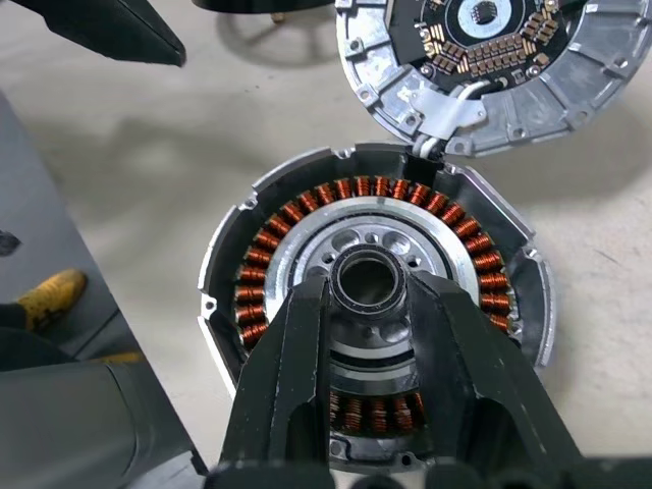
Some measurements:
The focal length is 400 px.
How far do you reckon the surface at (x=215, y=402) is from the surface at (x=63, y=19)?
Close to 5.2 inches.
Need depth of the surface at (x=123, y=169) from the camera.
Depth: 6.7 inches.
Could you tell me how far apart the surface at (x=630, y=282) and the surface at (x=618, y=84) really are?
It's about 2.4 inches.
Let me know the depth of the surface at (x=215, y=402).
The camera is 4.9 inches from the surface at (x=215, y=402).
